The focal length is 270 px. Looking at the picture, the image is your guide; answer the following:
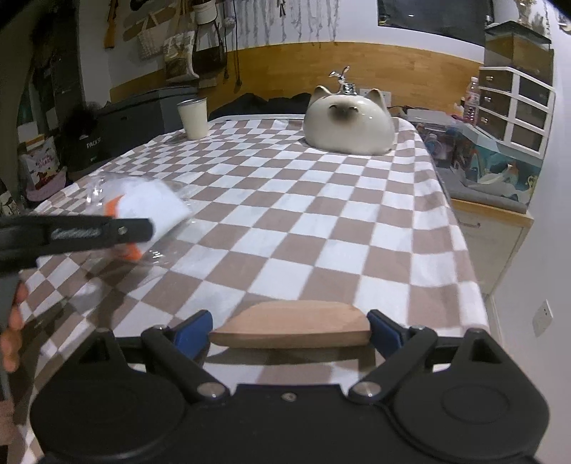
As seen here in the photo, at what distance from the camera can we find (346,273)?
0.654 ft

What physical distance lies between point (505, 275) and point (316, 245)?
1117 millimetres

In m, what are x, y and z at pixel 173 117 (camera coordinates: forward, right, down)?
(1.293, -0.679, -0.752)

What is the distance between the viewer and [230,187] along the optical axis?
337 millimetres

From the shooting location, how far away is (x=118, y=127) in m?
1.302

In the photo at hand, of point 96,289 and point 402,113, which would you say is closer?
point 96,289

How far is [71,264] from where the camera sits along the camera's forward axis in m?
0.219

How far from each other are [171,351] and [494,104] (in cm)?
111.7

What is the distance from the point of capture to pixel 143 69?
1386 millimetres

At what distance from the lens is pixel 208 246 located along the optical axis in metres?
0.234

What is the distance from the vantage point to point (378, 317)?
0.117m

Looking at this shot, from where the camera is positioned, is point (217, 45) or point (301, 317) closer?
point (301, 317)

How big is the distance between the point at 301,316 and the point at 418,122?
1.068 m

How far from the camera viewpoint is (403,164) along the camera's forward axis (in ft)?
1.273

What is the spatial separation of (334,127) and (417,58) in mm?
1087

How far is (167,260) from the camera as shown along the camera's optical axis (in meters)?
0.222

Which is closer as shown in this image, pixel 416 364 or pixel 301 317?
pixel 416 364

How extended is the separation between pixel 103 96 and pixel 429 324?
2.519 metres

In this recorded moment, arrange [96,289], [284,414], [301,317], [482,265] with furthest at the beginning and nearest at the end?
[482,265]
[96,289]
[301,317]
[284,414]

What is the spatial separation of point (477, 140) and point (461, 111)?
41.2 centimetres

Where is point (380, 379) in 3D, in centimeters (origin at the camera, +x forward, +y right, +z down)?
(5.9, 2.3, 3.4)

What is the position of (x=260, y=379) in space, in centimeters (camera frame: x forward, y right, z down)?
(13.4, -1.7, 7.3)

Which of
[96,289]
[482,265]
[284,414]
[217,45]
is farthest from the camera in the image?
[217,45]
